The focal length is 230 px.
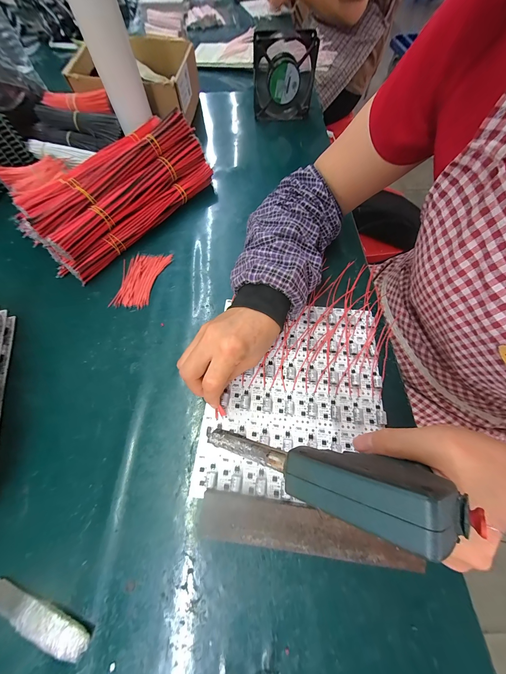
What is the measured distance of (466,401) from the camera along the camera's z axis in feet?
1.05

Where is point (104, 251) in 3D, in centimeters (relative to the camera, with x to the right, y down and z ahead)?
(-22.4, -12.9, 35.1)

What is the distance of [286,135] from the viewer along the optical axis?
0.55 m

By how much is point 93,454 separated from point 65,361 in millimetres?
129

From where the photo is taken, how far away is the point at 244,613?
201 mm

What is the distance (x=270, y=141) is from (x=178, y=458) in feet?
2.13

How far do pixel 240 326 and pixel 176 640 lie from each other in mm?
267

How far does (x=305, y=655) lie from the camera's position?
0.616 ft

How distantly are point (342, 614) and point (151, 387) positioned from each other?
0.28 metres

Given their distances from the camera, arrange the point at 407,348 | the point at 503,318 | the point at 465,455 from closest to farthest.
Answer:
1. the point at 465,455
2. the point at 503,318
3. the point at 407,348

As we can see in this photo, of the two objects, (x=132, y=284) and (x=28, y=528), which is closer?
(x=28, y=528)

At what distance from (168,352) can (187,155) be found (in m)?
0.34

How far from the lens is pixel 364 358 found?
0.964 ft

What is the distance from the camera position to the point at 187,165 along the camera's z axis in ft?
1.32

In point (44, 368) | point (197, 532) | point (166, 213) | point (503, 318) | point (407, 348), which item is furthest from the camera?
point (166, 213)

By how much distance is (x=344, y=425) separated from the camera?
263mm

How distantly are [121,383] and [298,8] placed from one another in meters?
1.26

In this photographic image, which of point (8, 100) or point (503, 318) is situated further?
point (8, 100)

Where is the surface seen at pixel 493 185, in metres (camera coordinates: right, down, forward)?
(0.172, -0.108, 0.167)

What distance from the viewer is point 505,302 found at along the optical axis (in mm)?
180

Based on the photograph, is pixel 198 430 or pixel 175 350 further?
pixel 175 350

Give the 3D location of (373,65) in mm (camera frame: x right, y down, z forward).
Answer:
(440, -996, 855)

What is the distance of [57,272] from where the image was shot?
0.36 m
